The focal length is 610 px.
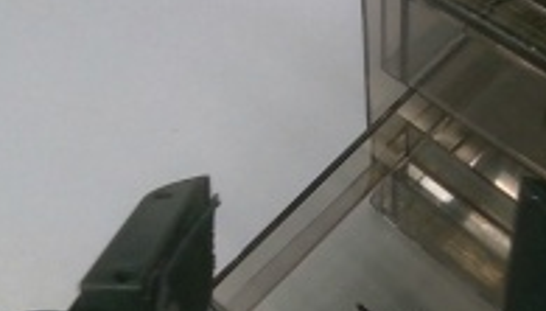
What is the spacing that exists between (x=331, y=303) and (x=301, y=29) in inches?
4.49

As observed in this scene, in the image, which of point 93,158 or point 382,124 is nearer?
point 382,124

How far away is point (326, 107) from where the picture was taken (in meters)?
0.226

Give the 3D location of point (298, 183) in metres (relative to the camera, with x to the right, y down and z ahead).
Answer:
(0.009, 0.010, 0.212)

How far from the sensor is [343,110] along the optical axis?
0.736 feet

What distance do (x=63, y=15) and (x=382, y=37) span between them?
18.7cm

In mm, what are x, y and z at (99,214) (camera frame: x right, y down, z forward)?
(-61, 21, 218)

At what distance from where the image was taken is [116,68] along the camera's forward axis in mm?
253

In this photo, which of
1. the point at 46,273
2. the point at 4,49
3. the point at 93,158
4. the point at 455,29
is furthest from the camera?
the point at 4,49

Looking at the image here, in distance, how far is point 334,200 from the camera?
0.145 metres

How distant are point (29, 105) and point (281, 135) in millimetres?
106

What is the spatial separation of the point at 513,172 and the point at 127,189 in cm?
13.9

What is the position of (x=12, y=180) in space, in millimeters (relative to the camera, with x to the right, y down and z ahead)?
(-97, 10, 233)

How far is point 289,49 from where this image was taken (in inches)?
9.58

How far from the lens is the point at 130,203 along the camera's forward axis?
0.219 m

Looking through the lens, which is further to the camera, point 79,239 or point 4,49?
point 4,49

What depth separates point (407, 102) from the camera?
0.142 m

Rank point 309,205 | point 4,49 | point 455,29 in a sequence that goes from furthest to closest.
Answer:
point 4,49 → point 309,205 → point 455,29

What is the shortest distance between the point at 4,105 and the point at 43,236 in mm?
66

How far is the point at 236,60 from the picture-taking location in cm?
24.5

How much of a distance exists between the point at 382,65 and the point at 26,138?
0.160 meters

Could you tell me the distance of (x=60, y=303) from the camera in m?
0.203

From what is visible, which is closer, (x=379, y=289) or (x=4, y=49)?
(x=379, y=289)
